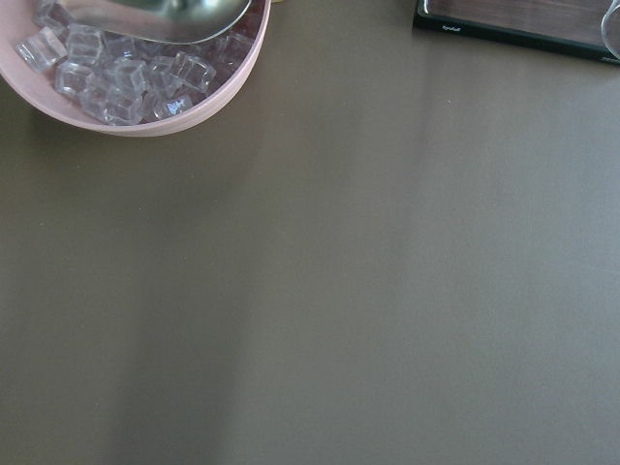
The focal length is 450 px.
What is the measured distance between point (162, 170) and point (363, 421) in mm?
270

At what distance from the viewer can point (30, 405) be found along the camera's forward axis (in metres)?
0.365

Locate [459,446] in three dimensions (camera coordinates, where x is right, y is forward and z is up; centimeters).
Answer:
(12.1, 36.6, -17.6)

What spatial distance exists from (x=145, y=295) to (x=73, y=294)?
0.061m

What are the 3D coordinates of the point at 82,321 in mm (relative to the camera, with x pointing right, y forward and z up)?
(-190, 372, -75)

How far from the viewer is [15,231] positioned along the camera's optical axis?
0.379 m

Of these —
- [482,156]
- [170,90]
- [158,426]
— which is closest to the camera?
[170,90]

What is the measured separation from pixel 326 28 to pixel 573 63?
0.222m

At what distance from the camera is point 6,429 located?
36.2 centimetres

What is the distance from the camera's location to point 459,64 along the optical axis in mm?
397

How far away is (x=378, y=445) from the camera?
36.5cm

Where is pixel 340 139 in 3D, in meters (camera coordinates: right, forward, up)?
(0.025, 0.390, 0.080)

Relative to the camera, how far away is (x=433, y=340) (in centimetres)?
37.4

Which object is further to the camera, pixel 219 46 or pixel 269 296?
pixel 269 296

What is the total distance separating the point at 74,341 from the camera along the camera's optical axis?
37.0cm

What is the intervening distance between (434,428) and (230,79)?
312 millimetres

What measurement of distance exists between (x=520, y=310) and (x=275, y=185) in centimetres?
23.3

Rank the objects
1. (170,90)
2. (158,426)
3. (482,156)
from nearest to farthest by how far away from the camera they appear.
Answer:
(170,90), (158,426), (482,156)

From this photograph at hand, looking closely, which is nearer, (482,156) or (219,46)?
(219,46)

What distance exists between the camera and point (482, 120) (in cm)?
39.3

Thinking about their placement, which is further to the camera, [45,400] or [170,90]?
[45,400]

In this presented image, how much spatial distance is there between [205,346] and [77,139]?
209 millimetres

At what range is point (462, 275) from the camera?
380 mm
